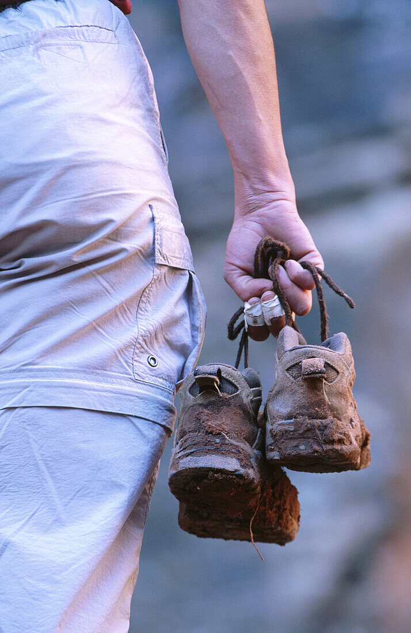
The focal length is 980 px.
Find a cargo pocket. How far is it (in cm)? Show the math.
Location: (170, 308)
Edge pixels: (166, 387), (173, 210)
Size in the image = √((173 - 166)² + (387 - 210)²) = 177 px
Actual size ≈ 21.0 cm
Distance = focal length × actual size / size in the image = 980 × 21.0 / 177 = 116.3 cm
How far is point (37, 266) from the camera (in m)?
1.08
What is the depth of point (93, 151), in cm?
109.7
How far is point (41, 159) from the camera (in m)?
1.07
